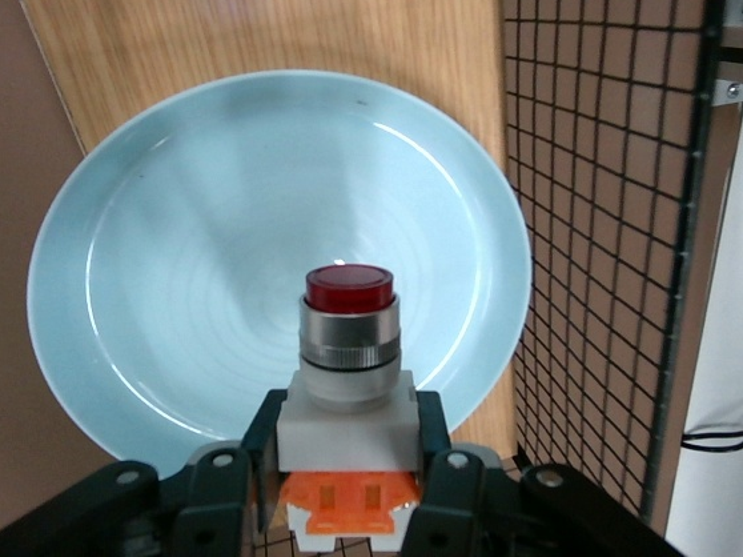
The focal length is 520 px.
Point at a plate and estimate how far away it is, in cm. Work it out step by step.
Position in the image: (183, 265)
Endpoints: (28, 304), (523, 224)
Size in pixels = √((523 - 28)² + (304 - 224)²) = 501 px
Real size ≈ 17.6 cm
Distance from the camera = focal length × real size / size in pixels = 520 × 17.6 / 501 = 18.3 cm
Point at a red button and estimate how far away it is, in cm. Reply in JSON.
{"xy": [349, 331], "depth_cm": 12.7}
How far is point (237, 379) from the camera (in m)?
0.221
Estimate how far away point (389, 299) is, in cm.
13.5
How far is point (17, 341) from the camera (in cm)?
35.7
